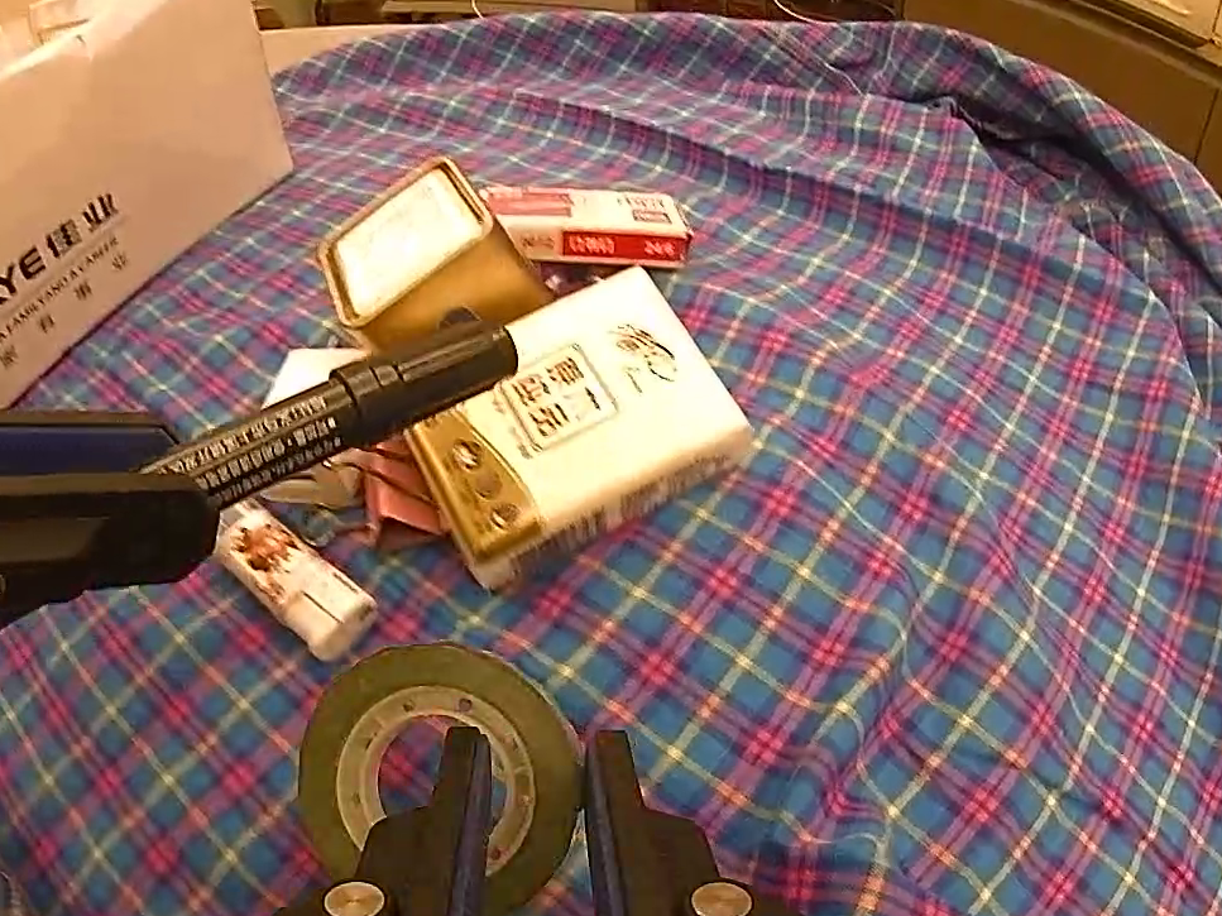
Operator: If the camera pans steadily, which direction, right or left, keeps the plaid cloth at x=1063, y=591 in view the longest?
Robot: Right
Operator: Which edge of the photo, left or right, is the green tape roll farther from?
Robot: Right
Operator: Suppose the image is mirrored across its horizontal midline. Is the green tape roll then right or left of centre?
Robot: Left
